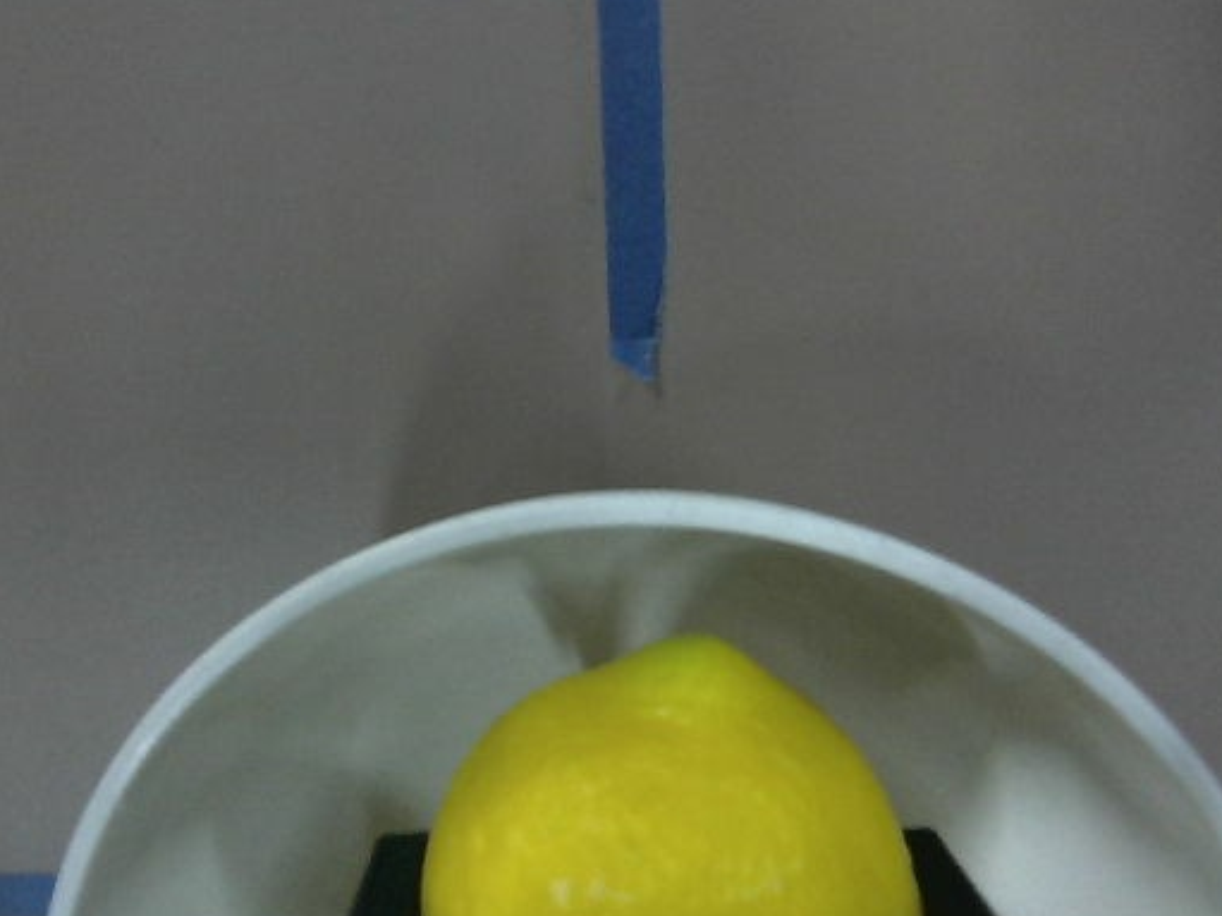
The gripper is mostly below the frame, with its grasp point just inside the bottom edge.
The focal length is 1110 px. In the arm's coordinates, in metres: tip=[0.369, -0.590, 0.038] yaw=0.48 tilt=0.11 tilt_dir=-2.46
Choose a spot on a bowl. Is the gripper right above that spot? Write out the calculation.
Bowl: pixel (319, 725)
Going straight down, the gripper lands at: (653, 885)
Offset right in the picture: about -0.052 m
Offset up in the picture: about 0.018 m
Picture right, in the arm's axes = (cos(yaw), sin(yaw)) = (cos(0.48), sin(0.48)) = (0.887, 0.462)
Picture up, in the arm's axes = (-sin(yaw), cos(yaw)) = (-0.462, 0.887)
Move = offset right * picture right + offset up * picture up = -0.052 * (0.887, 0.462) + 0.018 * (-0.462, 0.887) = (-0.054, -0.008) m
Goal = tip + move = (0.369, -0.590) + (-0.054, -0.008) = (0.315, -0.598) m
Length of the move = sqrt((-0.054)^2 + (-0.008)^2) = 0.055 m
Lined up (within 0.02 m)? 0.055 >= 0.02, so no
